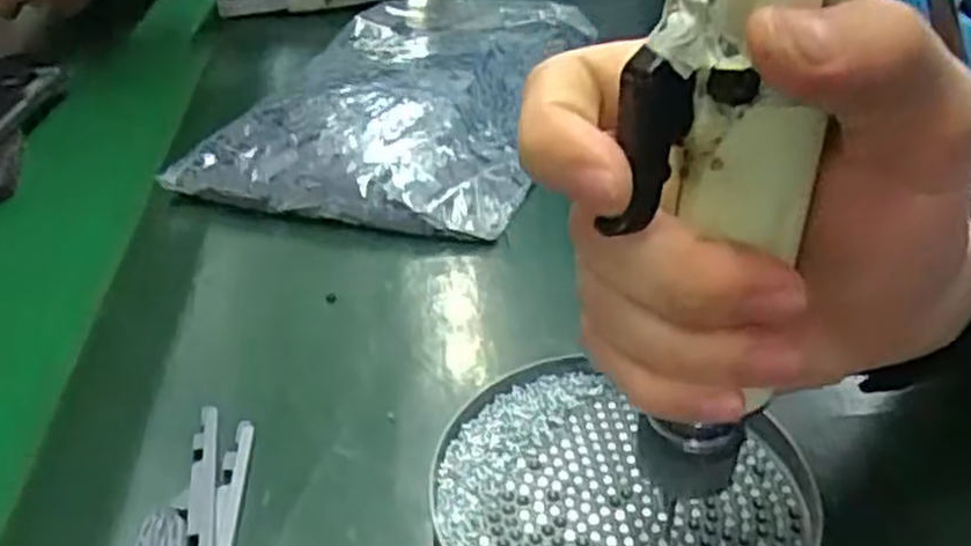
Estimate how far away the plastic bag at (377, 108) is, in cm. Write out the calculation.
Edges: (159, 183), (596, 33)
Actual span ≈ 28.3 cm
Span in the image = √((596 - 159)² + (183 - 33)²) = 462 px
Focal length ≈ 880 px
Depth = focal length · actual span / span in the image = 880 · 28.3 / 462 = 53.9 cm
